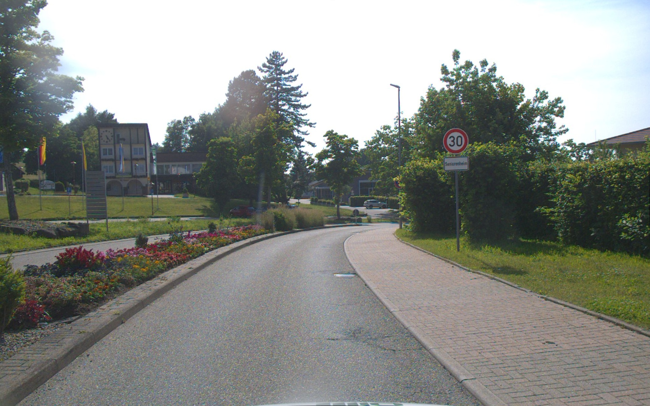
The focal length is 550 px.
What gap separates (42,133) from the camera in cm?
2241

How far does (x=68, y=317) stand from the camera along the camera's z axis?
22.3 ft

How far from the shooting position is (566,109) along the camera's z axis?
26.6m

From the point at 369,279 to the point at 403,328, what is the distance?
404 centimetres

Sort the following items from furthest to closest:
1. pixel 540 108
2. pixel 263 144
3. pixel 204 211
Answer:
pixel 204 211 > pixel 263 144 > pixel 540 108

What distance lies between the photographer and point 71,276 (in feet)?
28.7

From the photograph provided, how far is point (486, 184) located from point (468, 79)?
1385 centimetres

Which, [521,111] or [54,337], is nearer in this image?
[54,337]

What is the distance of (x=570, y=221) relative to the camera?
602 inches

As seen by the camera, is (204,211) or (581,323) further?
(204,211)

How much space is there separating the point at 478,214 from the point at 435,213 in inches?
242

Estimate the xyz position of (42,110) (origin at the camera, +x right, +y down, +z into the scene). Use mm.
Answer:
(-11341, -3344, 21503)

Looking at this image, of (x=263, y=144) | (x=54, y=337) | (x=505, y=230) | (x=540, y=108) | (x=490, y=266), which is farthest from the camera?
(x=263, y=144)

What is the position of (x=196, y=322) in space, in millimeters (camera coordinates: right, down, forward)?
(-1756, 1530, 7158)

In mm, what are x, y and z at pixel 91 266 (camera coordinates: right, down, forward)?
(-4065, 1084, 9294)

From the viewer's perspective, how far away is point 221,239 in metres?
18.7

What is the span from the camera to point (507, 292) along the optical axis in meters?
8.40

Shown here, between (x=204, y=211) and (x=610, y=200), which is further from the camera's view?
(x=204, y=211)

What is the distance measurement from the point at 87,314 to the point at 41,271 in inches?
103

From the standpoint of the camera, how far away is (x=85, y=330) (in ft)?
20.2

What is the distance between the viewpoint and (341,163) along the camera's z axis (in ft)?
192

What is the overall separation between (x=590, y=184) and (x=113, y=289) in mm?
11805

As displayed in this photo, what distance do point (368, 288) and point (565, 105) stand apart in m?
20.8
